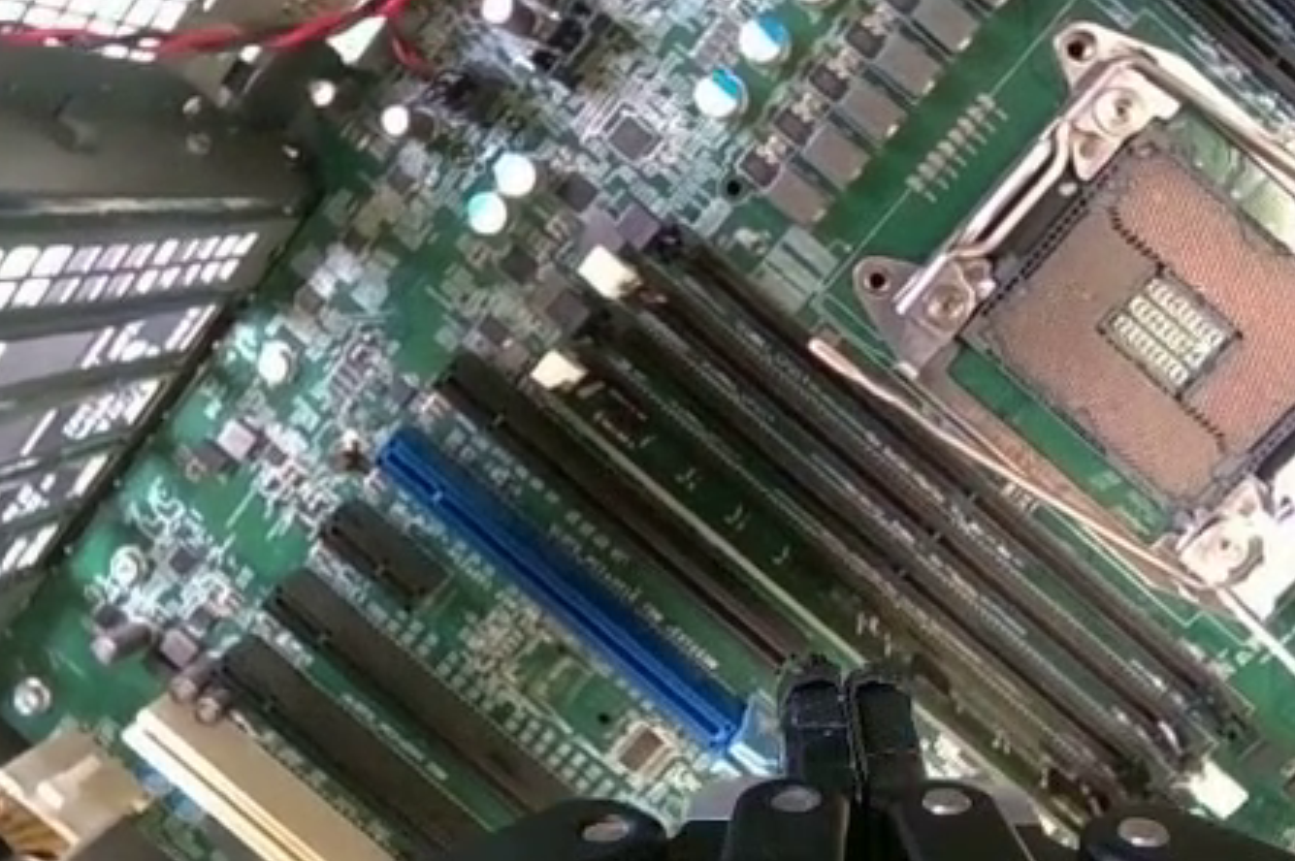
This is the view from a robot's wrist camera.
Question: Is the square processor socket narrow enough to fit between fingers that open to 5.6 inches?
Answer: yes

Question: Right or left: which way would the square processor socket need to move to be horizontally centred in the frame?
Answer: left

